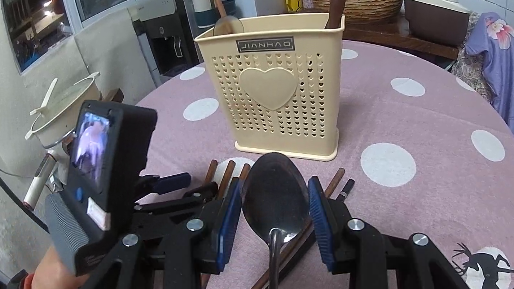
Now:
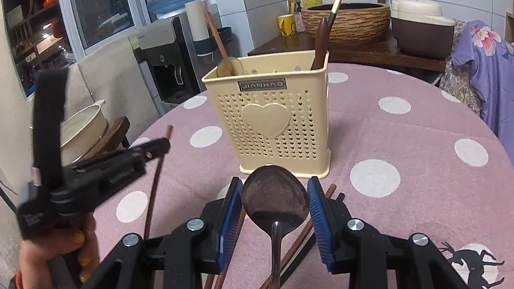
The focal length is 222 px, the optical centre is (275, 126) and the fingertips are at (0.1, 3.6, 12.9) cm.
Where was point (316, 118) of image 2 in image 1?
[327, 88]
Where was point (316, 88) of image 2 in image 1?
[330, 51]
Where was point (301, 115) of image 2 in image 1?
[310, 83]
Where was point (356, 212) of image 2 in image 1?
[366, 203]
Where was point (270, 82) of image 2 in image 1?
[275, 41]
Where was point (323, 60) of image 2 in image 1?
[339, 21]
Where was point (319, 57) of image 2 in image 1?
[334, 17]
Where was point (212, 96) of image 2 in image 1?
[208, 60]
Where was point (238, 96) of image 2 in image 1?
[236, 58]
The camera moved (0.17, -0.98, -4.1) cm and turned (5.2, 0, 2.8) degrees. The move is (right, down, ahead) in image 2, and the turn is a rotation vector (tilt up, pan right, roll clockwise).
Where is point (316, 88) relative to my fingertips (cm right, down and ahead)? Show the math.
Same point in image 1: (330, 51)
Lens distortion: too large to triangulate
Estimated depth: about 21.6 cm
Right of the camera: about 4.1 cm
Down from the camera: about -3.8 cm
From the fingertips = (right, down, depth) - fingertips = (4.1, -3.8, 21.6) - (0.1, 3.6, 12.9) = (4.0, -7.4, 8.7) cm
Is that point where the fingertips would close? no
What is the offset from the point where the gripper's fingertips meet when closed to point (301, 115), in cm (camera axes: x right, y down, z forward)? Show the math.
Same point in image 1: (310, 83)
Lens distortion: small
Without the rotation = (310, 83) rotated by (-5.2, 0, -2.8) degrees = (308, 102)
Shift in y = 102 - 115 = -13 px
Pixels from centre = 102 - 126 = -24 px
Depth = (focal length * move down - pixels from centre * move ahead) / shift = (222 * (-0.98) - (-24) * (-4.1)) / (-13) = (-217.56 - 98.4) / (-13) = -315.96 / (-13) = 24.3 cm
Right of the camera = (x - centre x) * depth / focal length = (301 - 275) * 24.3 / 222 = 2.8 cm
Down from the camera = (y - centre y) * depth / focal length = (115 - 126) * 24.3 / 222 = -1.2 cm
From the fingertips = (right, down, depth) - fingertips = (2.8, -1.2, 24.3) - (0.1, 3.6, 12.9) = (2.7, -4.8, 11.4) cm
Is that point where the fingertips would close? no
